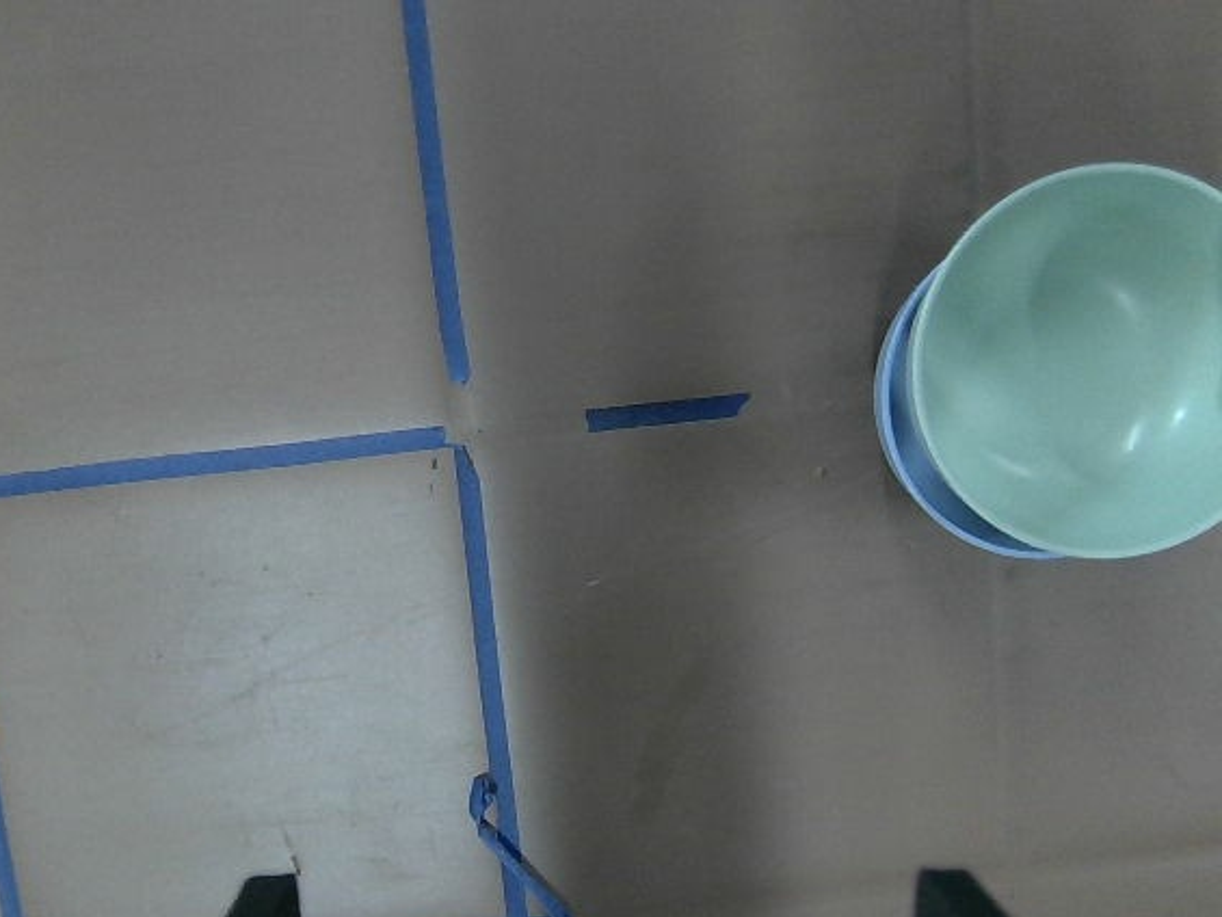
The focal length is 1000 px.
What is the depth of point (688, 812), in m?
0.477
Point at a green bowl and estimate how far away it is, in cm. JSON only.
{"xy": [1065, 344], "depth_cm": 43.5}
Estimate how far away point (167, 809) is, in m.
0.474
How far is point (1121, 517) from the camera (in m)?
0.409
